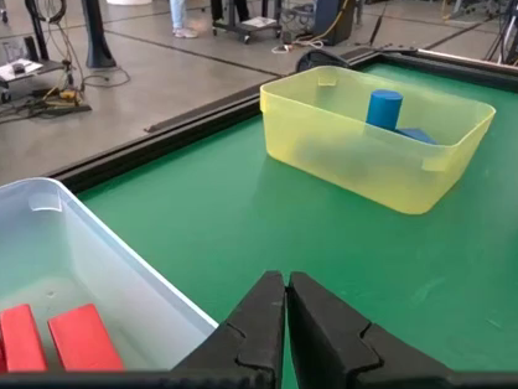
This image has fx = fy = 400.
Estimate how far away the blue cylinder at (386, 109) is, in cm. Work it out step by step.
True size ≈ 2.5 cm
Edge pixels: (369, 105), (398, 112)
Size in pixels = sqrt((398 - 369)^2 + (112 - 105)^2) = 30 px
Depth = focal length * true size / size in pixels = 400 * 2.5 / 30 = 33.3 cm
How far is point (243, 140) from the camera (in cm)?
44.1
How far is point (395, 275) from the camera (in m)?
0.290
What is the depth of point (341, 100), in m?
0.453
